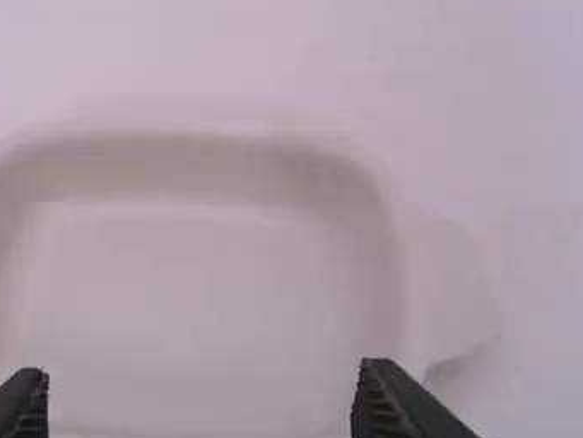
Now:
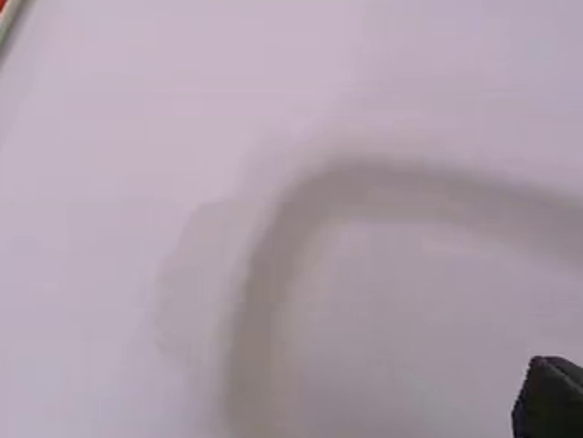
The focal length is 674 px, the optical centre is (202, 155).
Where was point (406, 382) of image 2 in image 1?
[117, 328]
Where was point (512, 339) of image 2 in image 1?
[204, 275]
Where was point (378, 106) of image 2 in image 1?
[88, 121]
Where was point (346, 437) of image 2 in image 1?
[66, 385]
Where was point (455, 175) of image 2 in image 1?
[130, 143]
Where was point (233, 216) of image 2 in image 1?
out of view
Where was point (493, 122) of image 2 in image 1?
[181, 117]
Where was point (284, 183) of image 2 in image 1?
out of view
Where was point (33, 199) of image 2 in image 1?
out of view
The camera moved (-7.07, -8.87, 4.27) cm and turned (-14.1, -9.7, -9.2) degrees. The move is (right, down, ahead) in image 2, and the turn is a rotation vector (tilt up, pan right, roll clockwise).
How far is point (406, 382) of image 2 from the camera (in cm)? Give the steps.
Same point in image 1: (117, 328)
Lens distortion: small
Corrected for the turn = (117, 328) rotated by (14.1, 9.7, 9.2) degrees = (220, 152)
Shift in y = 152 - 382 = -230 px
Pixels from centre = 152 - 155 = -3 px
Depth = (focal length * move down - pixels from centre * move ahead) / shift = (674 * (-8.87) - (-3) * 4.27) / (-230) = (-5978.38 - (-12.81)) / (-230) = -5965.57 / (-230) = 25.9 cm
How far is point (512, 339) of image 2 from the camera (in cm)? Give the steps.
Same point in image 1: (204, 275)
Lens distortion: small
Corrected for the turn = (204, 275) rotated by (14.1, 9.7, 9.2) degrees = (313, 117)
Shift in y = 117 - 339 = -222 px
Pixels from centre = 117 - 155 = -38 px
Depth = (focal length * move down - pixels from centre * move ahead) / shift = (674 * (-8.87) - (-38) * 4.27) / (-222) = (-5978.38 - (-162.26)) / (-222) = -5816.12 / (-222) = 26.2 cm
